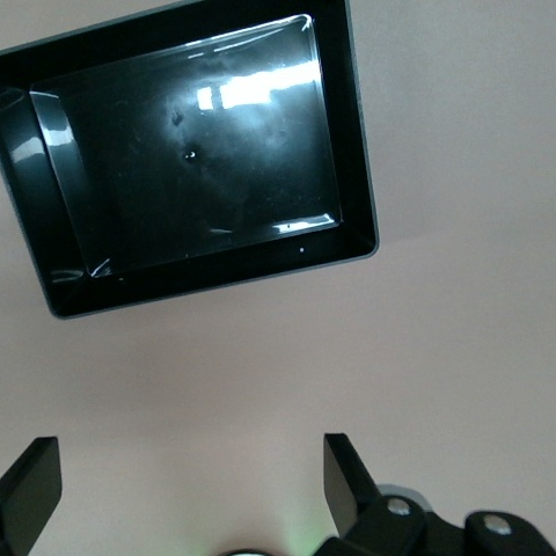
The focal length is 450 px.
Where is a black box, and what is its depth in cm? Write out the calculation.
Location: (358, 174)
Opposite edges: (6, 185), (361, 110)
Size in the image = √((361 − 6)² + (185 − 110)²) = 363 px
Actual size ≈ 32.3 cm
Distance from the camera = focal length × actual size / size in the image = 450 × 32.3 / 363 = 40.0 cm
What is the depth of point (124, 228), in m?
0.519
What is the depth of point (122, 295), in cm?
46.4
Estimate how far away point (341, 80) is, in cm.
40.3
